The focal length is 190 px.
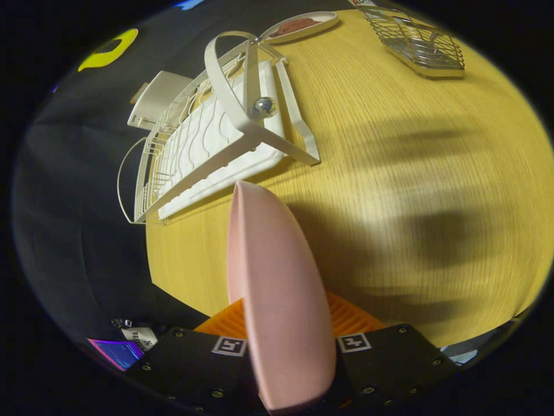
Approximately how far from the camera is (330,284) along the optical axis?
143 millimetres

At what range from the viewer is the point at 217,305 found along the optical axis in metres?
0.239

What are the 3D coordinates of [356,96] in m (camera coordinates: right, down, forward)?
(0.075, -0.127, 0.144)

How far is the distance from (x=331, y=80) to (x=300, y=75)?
0.174 feet

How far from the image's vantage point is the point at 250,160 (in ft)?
0.620

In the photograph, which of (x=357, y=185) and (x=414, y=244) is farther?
(x=357, y=185)

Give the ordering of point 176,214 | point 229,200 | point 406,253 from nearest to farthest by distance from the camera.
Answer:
point 406,253 → point 229,200 → point 176,214

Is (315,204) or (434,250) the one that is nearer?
(434,250)

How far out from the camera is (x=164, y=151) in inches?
16.57

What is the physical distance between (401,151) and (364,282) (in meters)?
0.122

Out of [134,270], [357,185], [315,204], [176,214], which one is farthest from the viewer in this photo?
[134,270]

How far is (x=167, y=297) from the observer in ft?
2.582

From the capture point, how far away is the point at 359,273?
0.424ft

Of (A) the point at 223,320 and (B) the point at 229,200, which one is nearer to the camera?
(A) the point at 223,320

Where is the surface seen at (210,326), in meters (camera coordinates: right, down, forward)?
(-0.038, 0.074, 0.081)

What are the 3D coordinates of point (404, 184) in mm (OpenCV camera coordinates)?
(93, -22, 116)

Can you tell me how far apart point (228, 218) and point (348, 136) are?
0.173 metres

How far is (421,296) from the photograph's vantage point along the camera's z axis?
94 millimetres

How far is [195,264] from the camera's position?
10.99 inches

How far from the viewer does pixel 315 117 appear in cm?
17.0

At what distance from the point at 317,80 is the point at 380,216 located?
19.4cm

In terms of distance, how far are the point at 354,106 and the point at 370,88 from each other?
0.106 feet

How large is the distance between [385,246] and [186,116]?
530 mm
